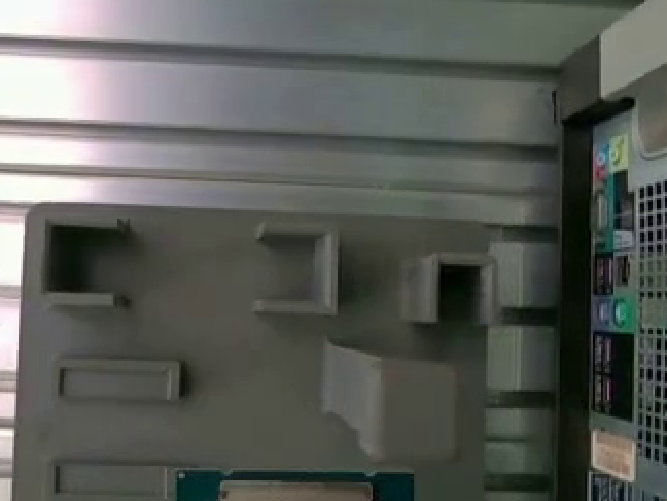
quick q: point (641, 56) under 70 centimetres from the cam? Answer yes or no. Yes.
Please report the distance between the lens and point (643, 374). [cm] Around 34.8 centimetres.
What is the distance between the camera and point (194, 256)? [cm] The camera is 37.8 centimetres from point (194, 256).
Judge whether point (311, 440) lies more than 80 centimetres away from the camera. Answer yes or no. No.
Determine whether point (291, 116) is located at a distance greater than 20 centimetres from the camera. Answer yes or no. Yes.
